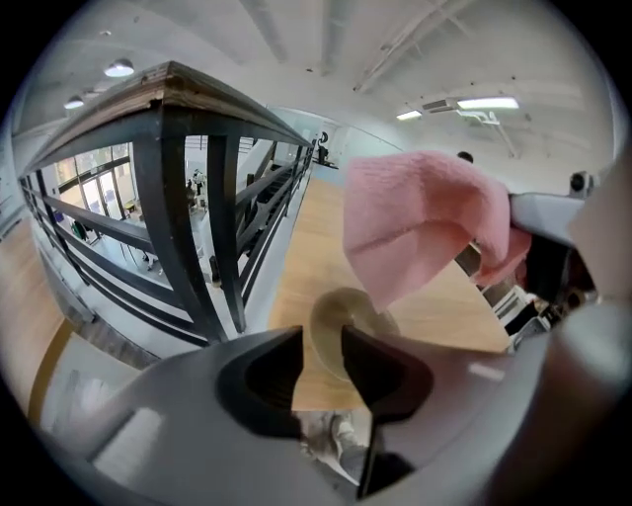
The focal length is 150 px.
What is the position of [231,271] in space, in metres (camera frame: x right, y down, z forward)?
(-0.254, 0.054, 0.391)

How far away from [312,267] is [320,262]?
0.026m

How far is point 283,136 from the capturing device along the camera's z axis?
1.684ft

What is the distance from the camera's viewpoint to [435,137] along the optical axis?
3552 mm

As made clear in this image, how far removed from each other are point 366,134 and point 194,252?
251.59 inches

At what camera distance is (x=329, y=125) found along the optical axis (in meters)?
4.685

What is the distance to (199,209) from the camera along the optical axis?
18.541 ft

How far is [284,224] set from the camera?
1.658 meters

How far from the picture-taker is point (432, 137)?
12.175 feet

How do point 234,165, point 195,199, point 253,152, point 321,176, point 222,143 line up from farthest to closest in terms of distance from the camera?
point 195,199 > point 253,152 > point 321,176 > point 234,165 > point 222,143

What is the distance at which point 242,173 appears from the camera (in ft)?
10.525

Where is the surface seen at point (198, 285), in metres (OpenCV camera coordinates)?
(-0.229, 0.062, 0.234)

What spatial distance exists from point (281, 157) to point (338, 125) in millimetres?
2857

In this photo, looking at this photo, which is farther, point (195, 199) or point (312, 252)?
point (195, 199)

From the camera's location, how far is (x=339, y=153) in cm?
532.0

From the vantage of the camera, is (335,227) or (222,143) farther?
(335,227)

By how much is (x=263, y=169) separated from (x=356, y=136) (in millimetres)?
3583
